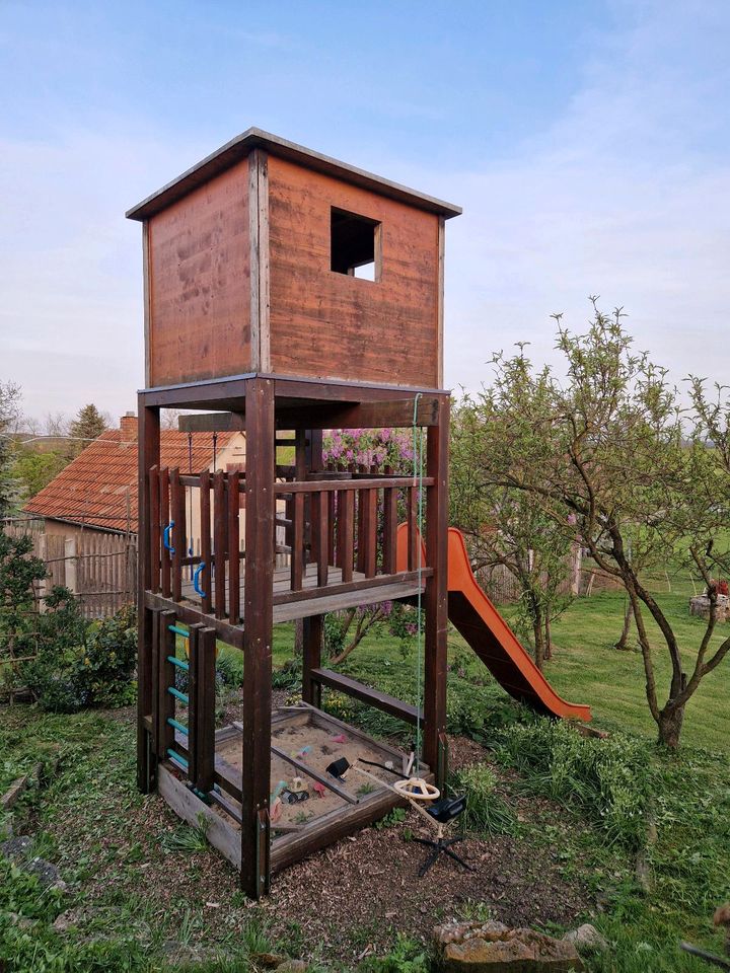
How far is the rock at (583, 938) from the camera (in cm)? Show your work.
Opposite edges: (563, 938), (605, 938)
True span ~ 23.6 cm
Span in the image = 605 - 563 = 42 px
Focal length ~ 600 px
Depth = focal length * true span / span in the image = 600 * 23.6 / 42 = 337.1 cm
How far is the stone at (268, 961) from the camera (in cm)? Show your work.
Opposite edges: (252, 955), (283, 962)
True span ~ 16.8 cm
Span in the image = sqrt((283 - 252)**2 + (962 - 955)**2) = 32 px
Depth = focal length * true span / span in the image = 600 * 16.8 / 32 = 315.0 cm
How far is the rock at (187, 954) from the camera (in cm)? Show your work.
Opposite edges: (163, 950), (206, 960)
True span ~ 24.0 cm
Span in the image = sqrt((206 - 163)**2 + (960 - 950)**2) = 44 px
Depth = focal length * true span / span in the image = 600 * 24.0 / 44 = 327.3 cm
